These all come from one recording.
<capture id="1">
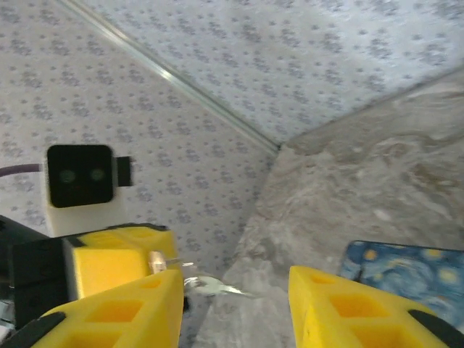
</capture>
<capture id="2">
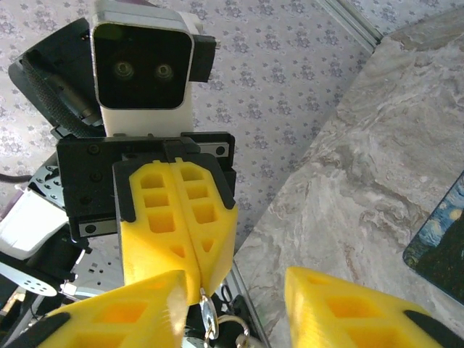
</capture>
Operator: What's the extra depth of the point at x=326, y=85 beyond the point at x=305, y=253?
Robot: about 0.267 m
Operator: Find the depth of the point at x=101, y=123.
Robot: about 0.202 m
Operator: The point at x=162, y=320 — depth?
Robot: about 0.067 m
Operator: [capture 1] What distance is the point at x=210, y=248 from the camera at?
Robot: about 0.851 m
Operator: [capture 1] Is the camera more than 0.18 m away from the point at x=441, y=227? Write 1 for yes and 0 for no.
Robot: 1
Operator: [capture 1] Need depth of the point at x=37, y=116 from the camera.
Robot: about 0.712 m
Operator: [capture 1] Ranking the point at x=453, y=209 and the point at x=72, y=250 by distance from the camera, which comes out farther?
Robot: the point at x=453, y=209
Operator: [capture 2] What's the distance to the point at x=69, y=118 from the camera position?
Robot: about 0.192 m
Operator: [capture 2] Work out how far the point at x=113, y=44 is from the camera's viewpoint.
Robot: about 0.115 m
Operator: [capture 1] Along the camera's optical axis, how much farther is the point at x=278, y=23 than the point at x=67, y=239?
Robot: about 0.414 m
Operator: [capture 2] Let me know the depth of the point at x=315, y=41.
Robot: about 0.772 m
